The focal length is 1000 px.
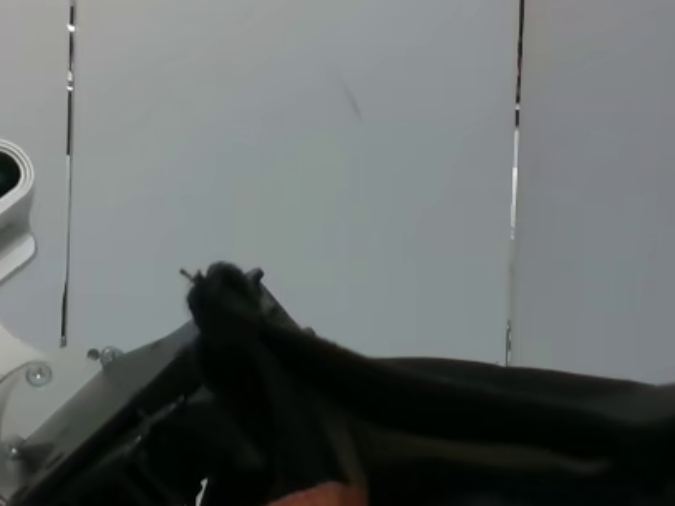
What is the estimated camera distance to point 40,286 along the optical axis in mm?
788

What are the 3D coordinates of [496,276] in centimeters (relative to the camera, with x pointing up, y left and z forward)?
(-2.1, -14.1, 88.5)

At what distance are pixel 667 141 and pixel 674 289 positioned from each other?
0.359ft

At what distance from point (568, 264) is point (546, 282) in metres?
0.03

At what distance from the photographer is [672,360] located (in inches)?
29.51

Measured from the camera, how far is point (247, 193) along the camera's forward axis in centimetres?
82.8

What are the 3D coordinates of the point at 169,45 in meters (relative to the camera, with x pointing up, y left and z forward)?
(0.164, 0.133, 0.807)

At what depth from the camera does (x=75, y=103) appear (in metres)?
0.79

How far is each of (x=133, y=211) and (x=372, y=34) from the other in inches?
9.73

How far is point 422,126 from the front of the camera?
0.86 meters

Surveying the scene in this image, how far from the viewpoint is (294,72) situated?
833 millimetres

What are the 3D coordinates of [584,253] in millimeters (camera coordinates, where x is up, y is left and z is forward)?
(0, -201, 816)

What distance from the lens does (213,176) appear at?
2.692 feet

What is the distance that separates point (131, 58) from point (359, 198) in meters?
0.21

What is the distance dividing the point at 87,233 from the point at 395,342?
0.27m

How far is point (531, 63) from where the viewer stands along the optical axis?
2.820 feet

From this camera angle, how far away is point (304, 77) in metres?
0.83

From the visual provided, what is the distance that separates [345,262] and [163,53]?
0.739 feet
